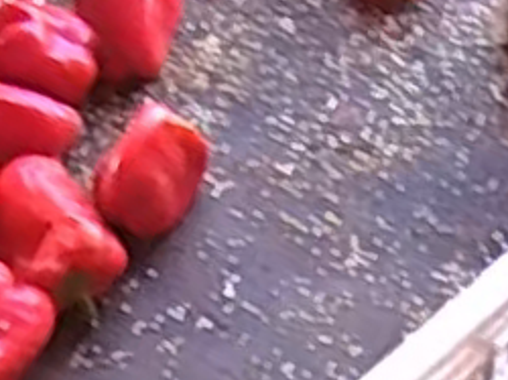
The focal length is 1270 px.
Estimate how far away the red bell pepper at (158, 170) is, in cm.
90.2
